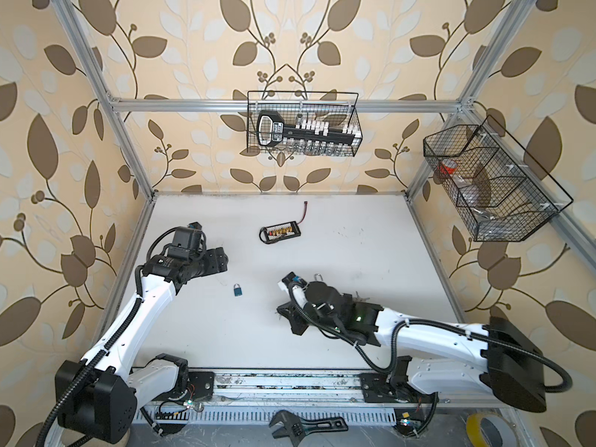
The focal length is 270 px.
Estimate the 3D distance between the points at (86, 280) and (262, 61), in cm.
87.1
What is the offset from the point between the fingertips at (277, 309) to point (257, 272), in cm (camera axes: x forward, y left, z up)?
-2.7, 5.6, 11.2
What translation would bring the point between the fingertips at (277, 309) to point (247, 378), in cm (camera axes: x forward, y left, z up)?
-0.1, 8.3, -19.5
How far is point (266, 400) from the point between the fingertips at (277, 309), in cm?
23.6
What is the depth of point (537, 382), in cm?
42.5
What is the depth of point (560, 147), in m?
0.637
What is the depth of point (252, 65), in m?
0.856
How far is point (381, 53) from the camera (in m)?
0.828
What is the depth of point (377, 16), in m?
0.757
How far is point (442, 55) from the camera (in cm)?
82.9
